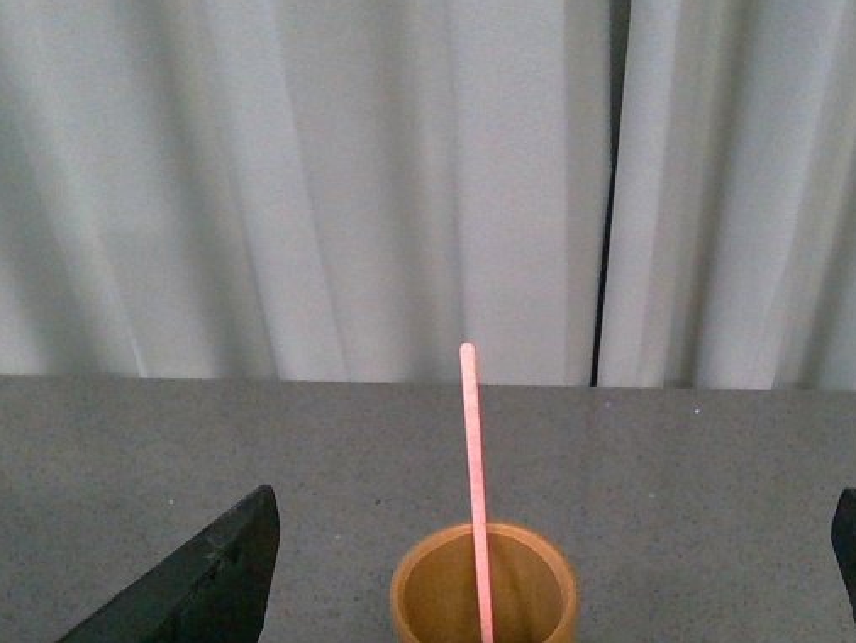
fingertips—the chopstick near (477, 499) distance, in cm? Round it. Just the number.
21
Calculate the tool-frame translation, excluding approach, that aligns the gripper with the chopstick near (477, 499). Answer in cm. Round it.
left 1, then down 14
